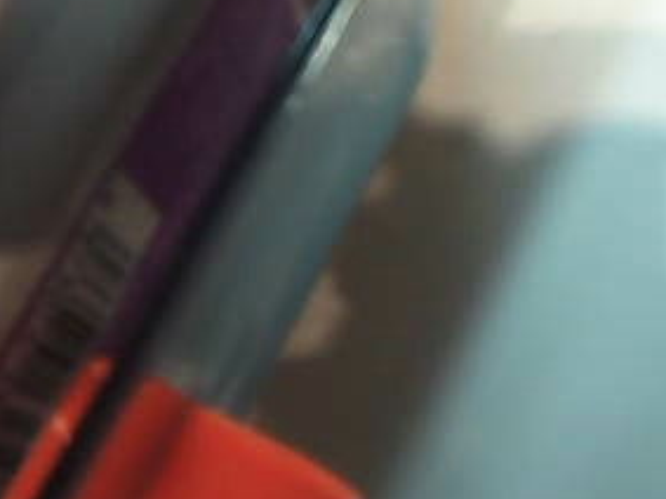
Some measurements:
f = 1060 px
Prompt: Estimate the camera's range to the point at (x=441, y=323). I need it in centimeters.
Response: It's 20.7 cm away.

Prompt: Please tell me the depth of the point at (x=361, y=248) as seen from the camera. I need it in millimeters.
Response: Maybe 213 mm.

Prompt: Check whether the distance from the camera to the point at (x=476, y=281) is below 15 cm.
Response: no

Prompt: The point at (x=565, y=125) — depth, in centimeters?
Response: I'd say 21.6 cm.

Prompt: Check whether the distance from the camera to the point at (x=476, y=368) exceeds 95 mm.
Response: yes

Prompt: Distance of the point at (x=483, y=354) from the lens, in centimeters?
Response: The point at (x=483, y=354) sits about 20.4 cm away.

